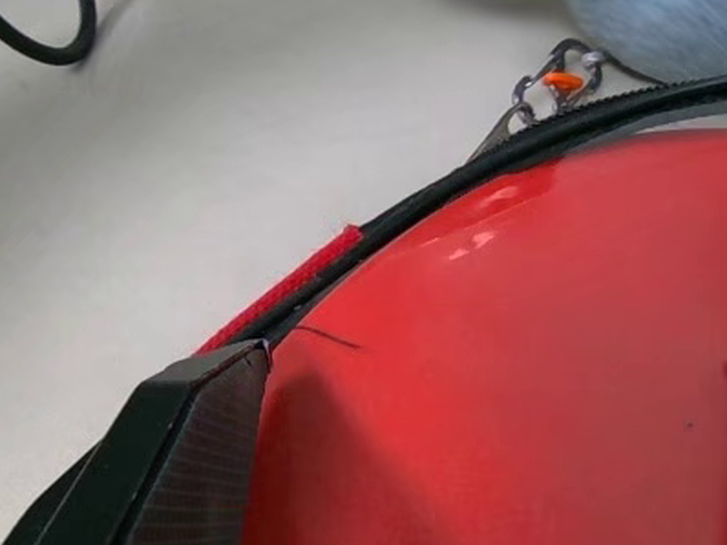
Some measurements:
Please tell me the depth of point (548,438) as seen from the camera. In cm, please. 10 centimeters
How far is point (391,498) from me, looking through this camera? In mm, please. 96 millimeters
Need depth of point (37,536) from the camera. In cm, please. 6 centimeters
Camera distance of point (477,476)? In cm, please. 10 centimeters
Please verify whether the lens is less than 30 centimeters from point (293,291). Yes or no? yes
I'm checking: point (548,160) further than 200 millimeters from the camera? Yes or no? no
